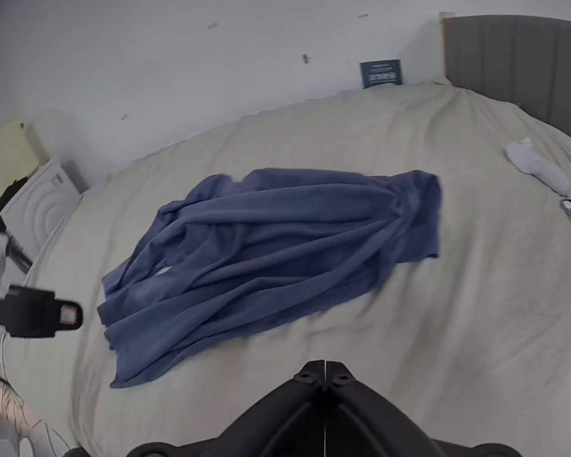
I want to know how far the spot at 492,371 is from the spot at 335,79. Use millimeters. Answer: Just about 1130 mm.
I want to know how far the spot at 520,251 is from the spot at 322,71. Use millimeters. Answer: Just about 1037 mm.
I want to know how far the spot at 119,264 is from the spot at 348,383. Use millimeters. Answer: Just about 477 mm.
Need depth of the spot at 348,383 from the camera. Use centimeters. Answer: Roughly 7.8 cm.
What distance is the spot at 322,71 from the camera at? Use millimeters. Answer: The depth is 933 mm.
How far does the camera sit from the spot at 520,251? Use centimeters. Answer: Approximately 17.8 cm.
